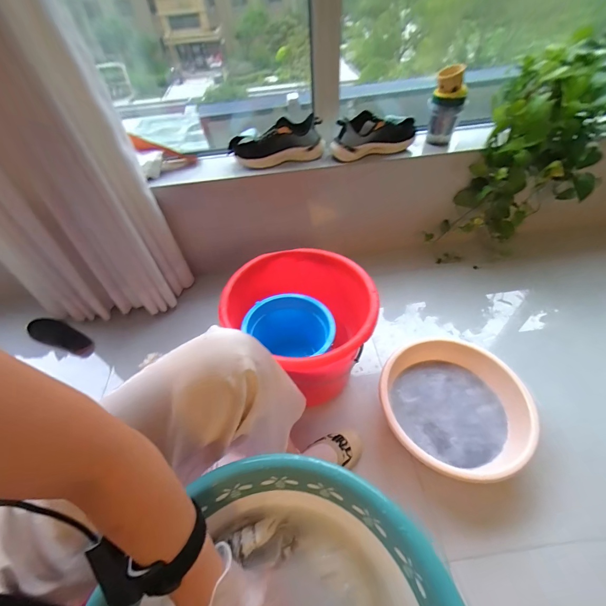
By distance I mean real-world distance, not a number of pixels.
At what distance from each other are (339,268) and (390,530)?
53.7cm

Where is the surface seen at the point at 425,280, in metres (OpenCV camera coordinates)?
(0.608, -0.111, 1.513)

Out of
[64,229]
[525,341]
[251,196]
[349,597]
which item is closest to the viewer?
[349,597]

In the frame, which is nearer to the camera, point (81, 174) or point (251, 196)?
point (81, 174)

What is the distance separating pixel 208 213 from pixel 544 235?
4.705 feet

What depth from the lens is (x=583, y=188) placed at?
982 millimetres

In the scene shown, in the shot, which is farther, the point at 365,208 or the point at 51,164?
the point at 365,208

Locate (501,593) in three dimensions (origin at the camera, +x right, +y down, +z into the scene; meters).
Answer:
(0.375, 0.548, 0.576)

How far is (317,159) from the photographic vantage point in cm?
96.1

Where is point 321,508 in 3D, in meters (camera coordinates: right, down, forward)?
(0.024, 0.277, 0.410)

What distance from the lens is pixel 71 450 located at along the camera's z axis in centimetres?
20.6

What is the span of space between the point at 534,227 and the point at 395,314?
0.721m

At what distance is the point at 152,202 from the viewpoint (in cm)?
86.3

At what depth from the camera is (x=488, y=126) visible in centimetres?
100.4

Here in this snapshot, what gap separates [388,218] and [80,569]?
119.8 cm

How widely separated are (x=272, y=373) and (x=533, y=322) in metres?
1.719

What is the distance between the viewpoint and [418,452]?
62.3 cm

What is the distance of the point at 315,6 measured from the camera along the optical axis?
2.734 feet

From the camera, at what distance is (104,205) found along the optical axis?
2.706 feet

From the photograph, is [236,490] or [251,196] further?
[251,196]

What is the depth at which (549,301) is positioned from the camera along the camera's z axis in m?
1.538

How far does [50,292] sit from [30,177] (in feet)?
1.289

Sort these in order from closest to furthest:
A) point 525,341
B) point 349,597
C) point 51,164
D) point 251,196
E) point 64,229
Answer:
point 349,597 → point 51,164 → point 64,229 → point 251,196 → point 525,341
